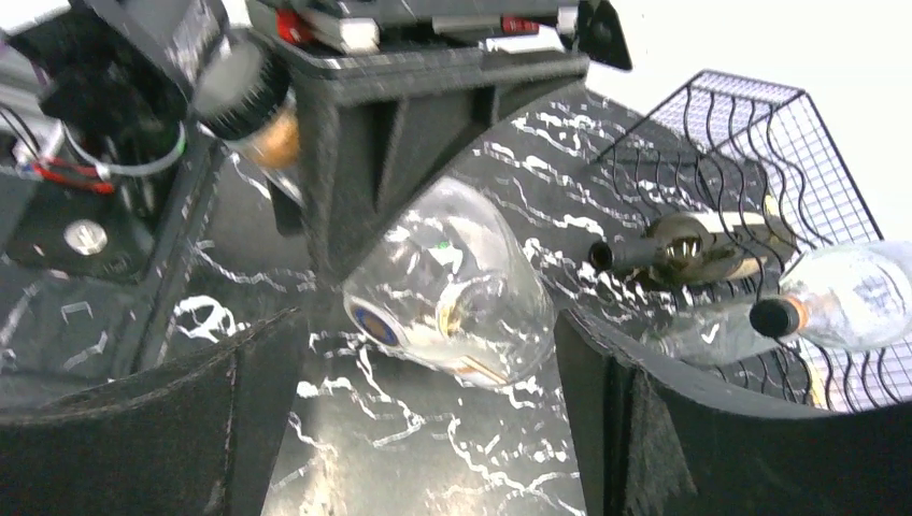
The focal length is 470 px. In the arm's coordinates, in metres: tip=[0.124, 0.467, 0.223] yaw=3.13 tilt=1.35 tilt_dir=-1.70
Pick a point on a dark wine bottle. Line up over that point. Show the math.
Dark wine bottle: pixel (698, 247)
Going straight down, the gripper lands at: (310, 407)
Offset right in the picture ≈ 0.335 m
Offset up in the picture ≈ 0.157 m
Picture right, in the arm's axes = (cos(yaw), sin(yaw)) = (cos(3.13), sin(3.13)) = (-1.000, 0.012)
Picture up, in the arm's axes = (-sin(yaw), cos(yaw)) = (-0.012, -1.000)
Move = offset right × picture right + offset up × picture up = 0.335 × (-1.000, 0.012) + 0.157 × (-0.012, -1.000) = (-0.337, -0.153) m
Target = tip + move = (0.124, 0.467) + (-0.337, -0.153) = (-0.213, 0.314) m
Distance to move = √((-0.337)² + (-0.153)²) = 0.370 m
Lined up to begin with (within 0.02 m)? 0.370 ≥ 0.02, so no
